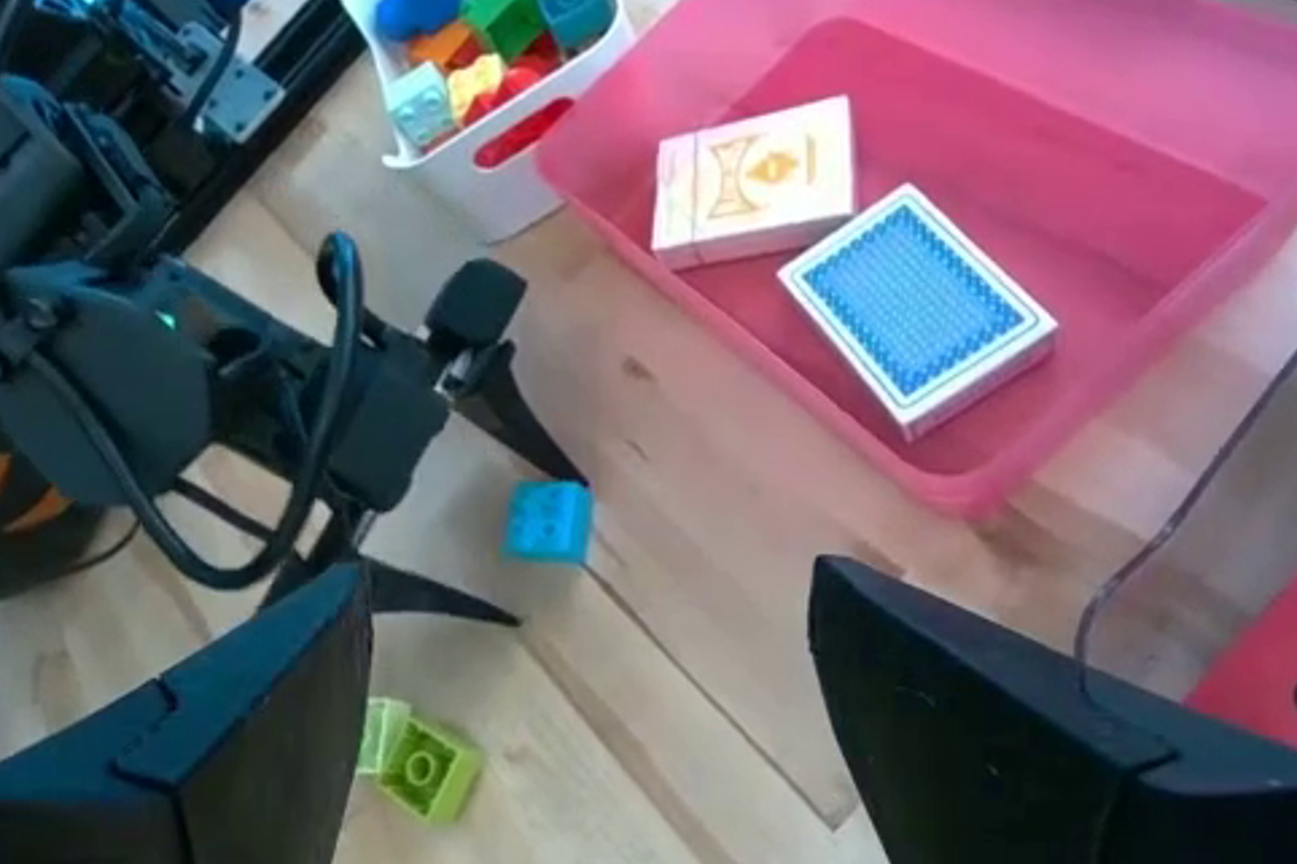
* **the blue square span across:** 3.7 cm.
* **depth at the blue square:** 38.5 cm.
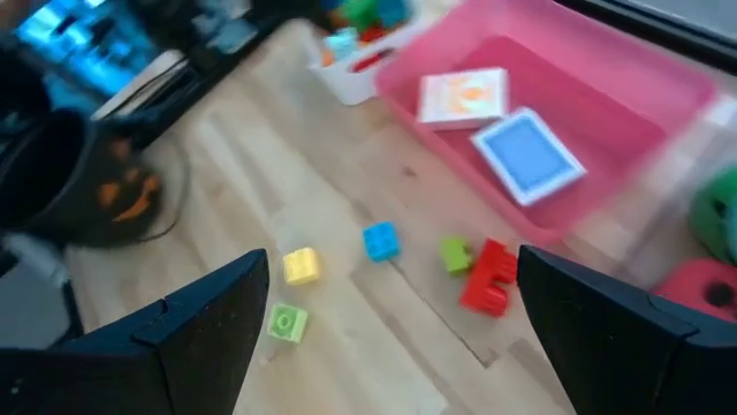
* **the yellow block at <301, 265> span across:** 3.9 cm.
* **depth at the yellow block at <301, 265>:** 40.4 cm.
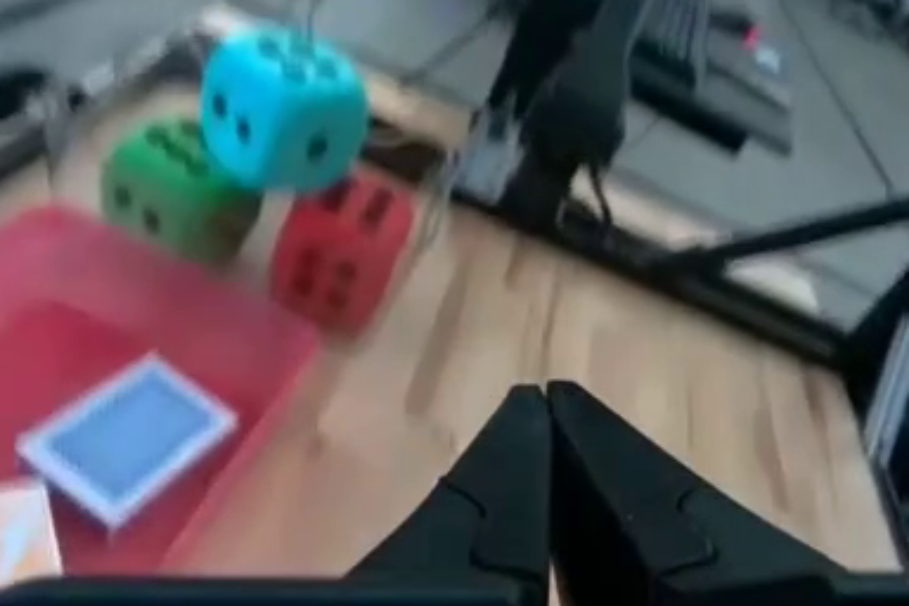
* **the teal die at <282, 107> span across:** 10.7 cm.
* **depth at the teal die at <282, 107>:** 46.0 cm.
